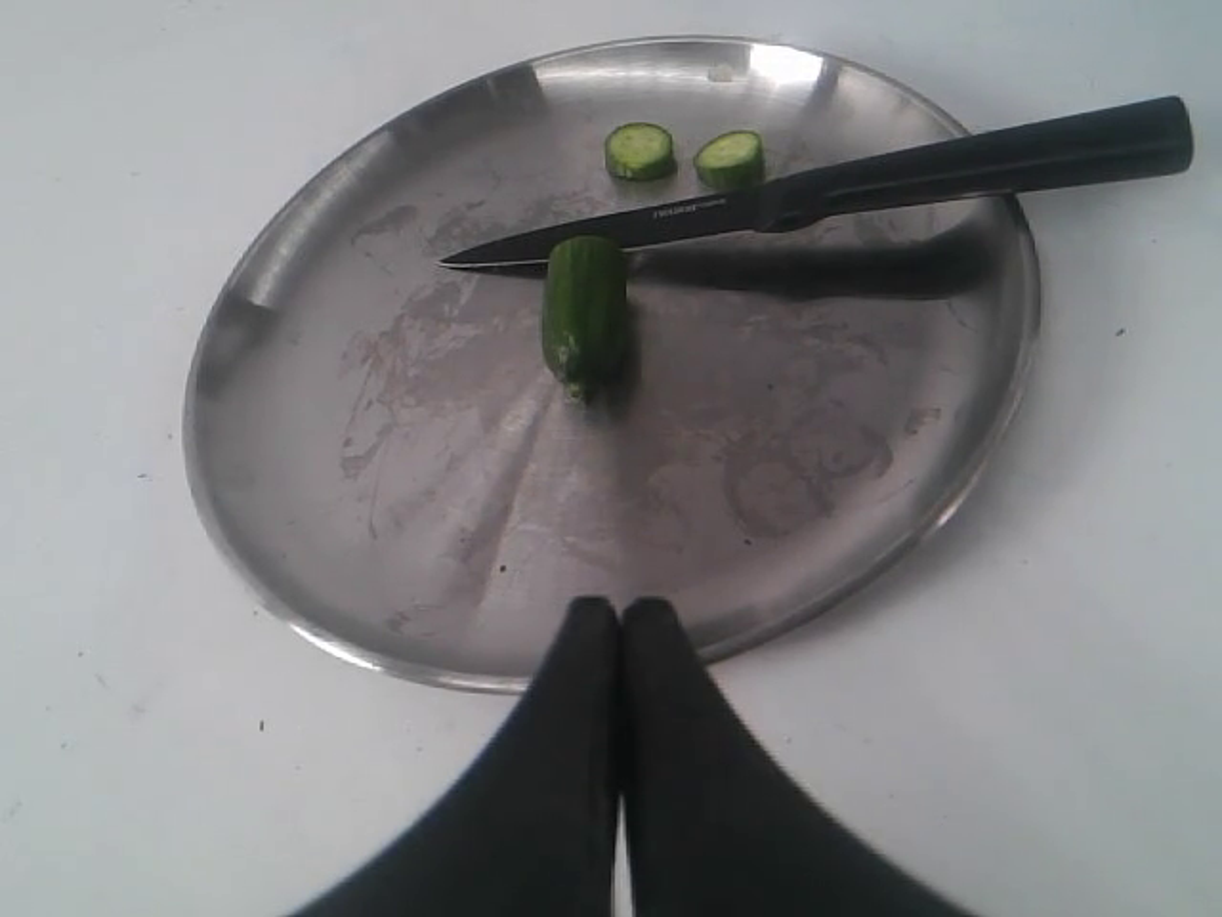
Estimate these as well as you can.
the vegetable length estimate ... 51 mm
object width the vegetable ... 25 mm
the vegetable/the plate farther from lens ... the plate
